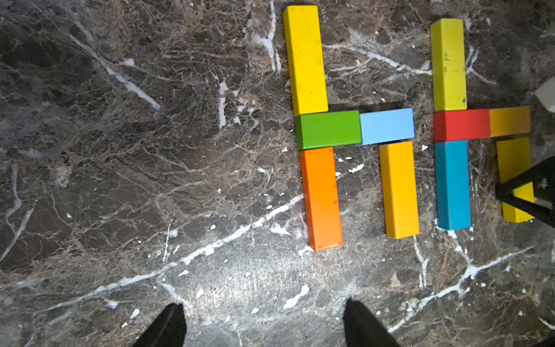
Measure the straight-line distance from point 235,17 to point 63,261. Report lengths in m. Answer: 0.240
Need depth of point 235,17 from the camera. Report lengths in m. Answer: 0.224
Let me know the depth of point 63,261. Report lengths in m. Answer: 0.192
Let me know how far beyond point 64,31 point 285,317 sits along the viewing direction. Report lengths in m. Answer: 0.062
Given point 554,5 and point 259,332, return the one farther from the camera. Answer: point 554,5
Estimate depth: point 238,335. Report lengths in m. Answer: 0.235
